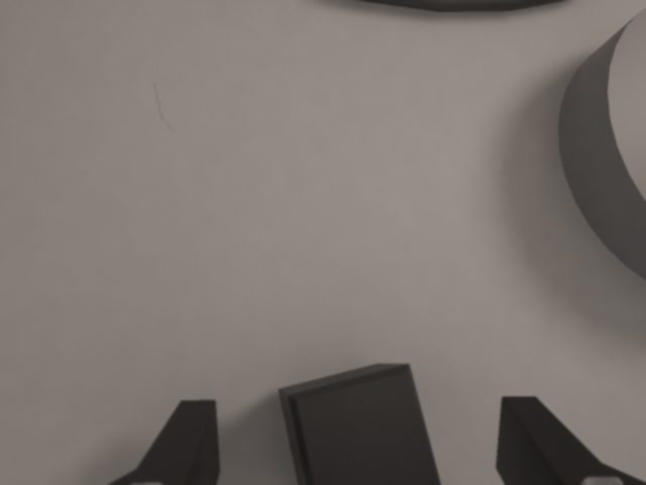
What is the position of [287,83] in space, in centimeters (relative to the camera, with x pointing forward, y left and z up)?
(15.6, 1.2, 5.2)

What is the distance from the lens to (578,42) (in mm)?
181

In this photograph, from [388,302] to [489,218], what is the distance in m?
0.045

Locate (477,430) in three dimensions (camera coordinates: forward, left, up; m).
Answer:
(0.139, -0.045, -0.055)

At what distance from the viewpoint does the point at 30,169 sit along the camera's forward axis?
135 millimetres

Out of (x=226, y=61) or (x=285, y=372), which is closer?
(x=285, y=372)

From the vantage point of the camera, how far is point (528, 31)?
0.586 ft

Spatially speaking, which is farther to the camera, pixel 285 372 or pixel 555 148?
pixel 555 148

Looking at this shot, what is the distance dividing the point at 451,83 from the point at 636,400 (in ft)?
0.392

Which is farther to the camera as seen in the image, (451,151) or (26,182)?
(451,151)

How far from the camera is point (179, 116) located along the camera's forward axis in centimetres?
14.7

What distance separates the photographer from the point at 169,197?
14.0 cm

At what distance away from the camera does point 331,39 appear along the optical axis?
0.534 ft

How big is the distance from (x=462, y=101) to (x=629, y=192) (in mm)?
60

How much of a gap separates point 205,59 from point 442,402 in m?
0.129

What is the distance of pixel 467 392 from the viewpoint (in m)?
0.141

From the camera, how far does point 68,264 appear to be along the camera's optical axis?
0.131 meters

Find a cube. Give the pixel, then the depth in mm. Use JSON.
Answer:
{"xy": [359, 428], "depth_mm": 105}
